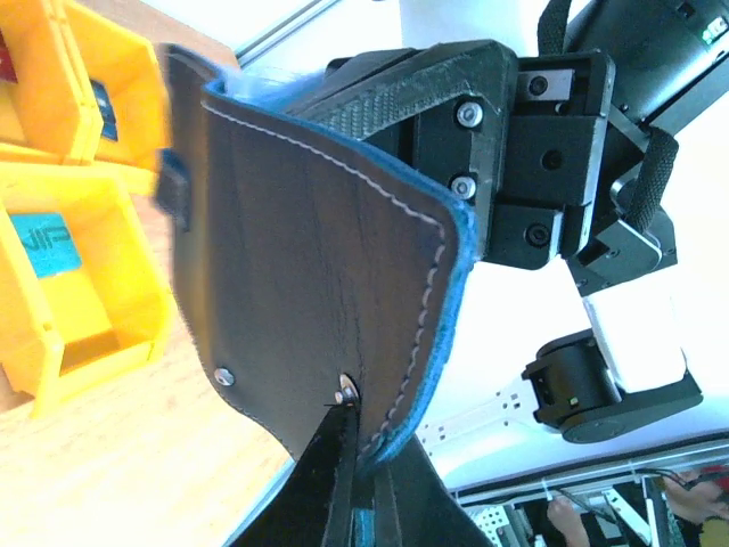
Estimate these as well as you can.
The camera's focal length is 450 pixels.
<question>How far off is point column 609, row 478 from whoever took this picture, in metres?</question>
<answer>0.786 metres</answer>
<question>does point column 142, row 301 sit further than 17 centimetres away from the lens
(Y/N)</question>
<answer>Y</answer>
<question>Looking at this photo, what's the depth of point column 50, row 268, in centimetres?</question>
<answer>39.1 centimetres</answer>
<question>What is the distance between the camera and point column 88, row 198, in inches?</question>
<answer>15.9 inches</answer>
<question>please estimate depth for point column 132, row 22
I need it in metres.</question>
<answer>0.635 metres</answer>
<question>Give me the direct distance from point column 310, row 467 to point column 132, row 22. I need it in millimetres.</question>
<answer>759 millimetres</answer>
